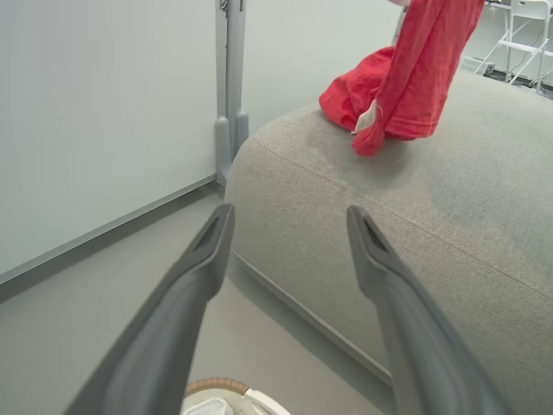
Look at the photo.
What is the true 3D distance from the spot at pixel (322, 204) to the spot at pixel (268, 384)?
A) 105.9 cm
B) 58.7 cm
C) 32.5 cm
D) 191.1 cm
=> C) 32.5 cm
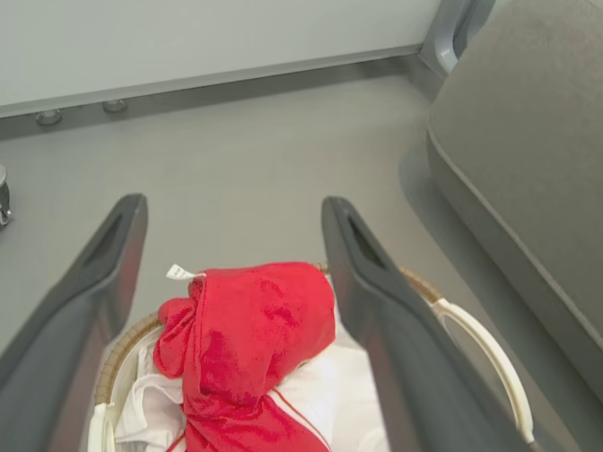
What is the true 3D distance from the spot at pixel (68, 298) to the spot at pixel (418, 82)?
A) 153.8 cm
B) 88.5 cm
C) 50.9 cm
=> B) 88.5 cm
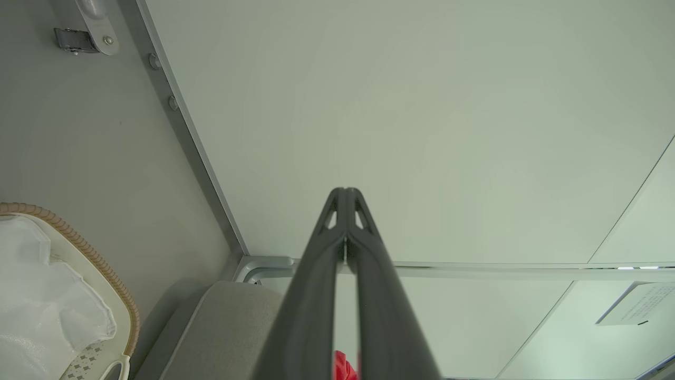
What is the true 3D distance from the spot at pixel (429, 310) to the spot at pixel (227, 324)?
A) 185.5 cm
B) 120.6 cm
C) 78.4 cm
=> C) 78.4 cm
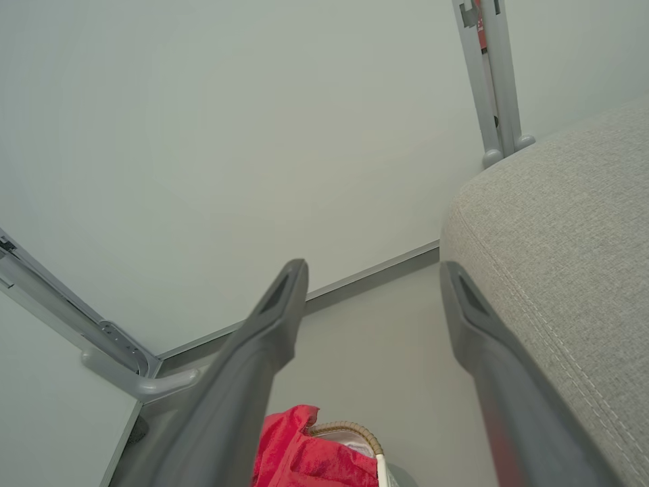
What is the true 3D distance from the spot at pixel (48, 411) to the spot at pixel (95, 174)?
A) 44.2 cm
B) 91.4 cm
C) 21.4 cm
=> A) 44.2 cm
